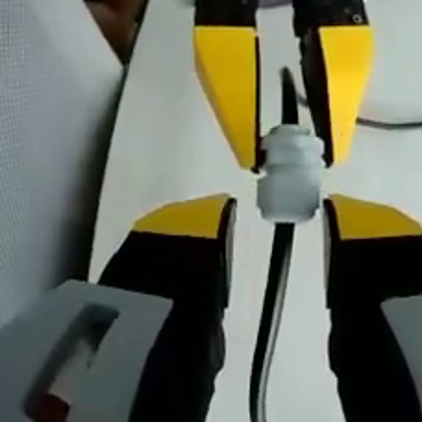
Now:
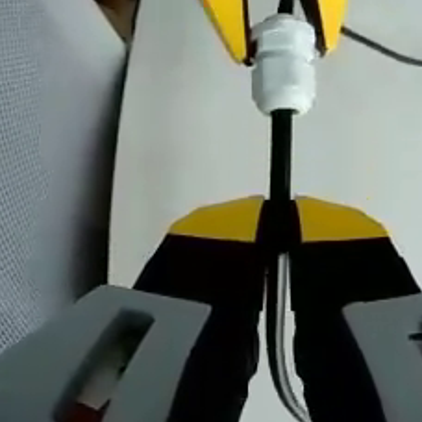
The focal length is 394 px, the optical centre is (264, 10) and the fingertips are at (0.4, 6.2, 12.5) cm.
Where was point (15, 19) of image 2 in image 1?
[15, 37]
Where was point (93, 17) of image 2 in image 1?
[92, 38]
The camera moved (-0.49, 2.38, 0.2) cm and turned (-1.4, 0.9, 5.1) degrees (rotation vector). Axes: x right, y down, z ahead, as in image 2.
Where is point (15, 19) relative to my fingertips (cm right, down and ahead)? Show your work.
Same point in image 1: (15, 37)
Lens distortion: too large to triangulate
Depth ≈ 24.0 cm
Right of the camera ≈ -17.7 cm
Down from the camera ≈ 0.7 cm
From the fingertips = (right, down, depth) − fingertips = (-17.7, 0.7, 24.0) − (0.4, 6.2, 12.5) = (-18.1, -5.5, 11.5) cm
Is that point where the fingertips would close? no
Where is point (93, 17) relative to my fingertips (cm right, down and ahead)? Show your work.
Same point in image 1: (92, 38)
Lens distortion: too large to triangulate
Depth ≈ 32.5 cm
Right of the camera ≈ -15.1 cm
Down from the camera ≈ 0.7 cm
From the fingertips = (right, down, depth) − fingertips = (-15.1, 0.7, 32.5) − (0.4, 6.2, 12.5) = (-15.5, -5.5, 20.0) cm
Is that point where the fingertips would close? no
